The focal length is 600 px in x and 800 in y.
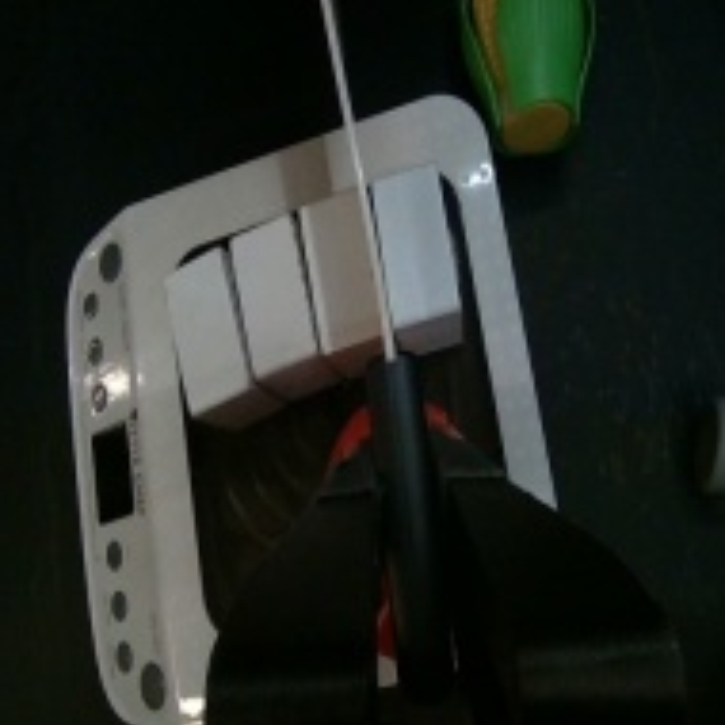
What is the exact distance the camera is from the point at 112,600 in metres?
0.238

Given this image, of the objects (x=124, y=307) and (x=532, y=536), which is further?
(x=124, y=307)

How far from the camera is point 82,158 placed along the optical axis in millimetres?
304

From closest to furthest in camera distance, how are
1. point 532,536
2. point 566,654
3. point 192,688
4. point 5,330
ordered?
point 566,654, point 532,536, point 192,688, point 5,330

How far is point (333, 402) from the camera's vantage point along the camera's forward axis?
0.239 metres

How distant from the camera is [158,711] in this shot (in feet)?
0.728

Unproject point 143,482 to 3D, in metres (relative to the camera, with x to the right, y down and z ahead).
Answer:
(-0.087, 0.036, 0.238)

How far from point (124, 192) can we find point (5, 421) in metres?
0.099

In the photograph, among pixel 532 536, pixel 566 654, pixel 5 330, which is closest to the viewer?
pixel 566 654

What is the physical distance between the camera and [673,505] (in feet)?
0.748

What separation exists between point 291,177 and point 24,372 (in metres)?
0.154

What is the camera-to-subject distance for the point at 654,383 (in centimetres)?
23.7

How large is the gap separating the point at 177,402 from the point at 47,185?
13.1 centimetres

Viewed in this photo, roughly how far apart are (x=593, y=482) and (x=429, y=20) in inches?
6.74

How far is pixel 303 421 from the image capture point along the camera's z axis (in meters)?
0.241

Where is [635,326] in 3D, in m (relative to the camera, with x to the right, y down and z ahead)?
(0.112, -0.011, 0.242)

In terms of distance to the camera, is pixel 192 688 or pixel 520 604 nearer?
pixel 520 604

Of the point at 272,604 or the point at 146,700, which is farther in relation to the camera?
the point at 146,700

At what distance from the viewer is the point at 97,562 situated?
0.244m

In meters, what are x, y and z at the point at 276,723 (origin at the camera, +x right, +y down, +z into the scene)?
(-0.010, 0.032, 0.070)

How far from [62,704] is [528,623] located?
10.09 inches

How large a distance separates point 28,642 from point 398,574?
231 mm

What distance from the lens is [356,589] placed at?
83 mm
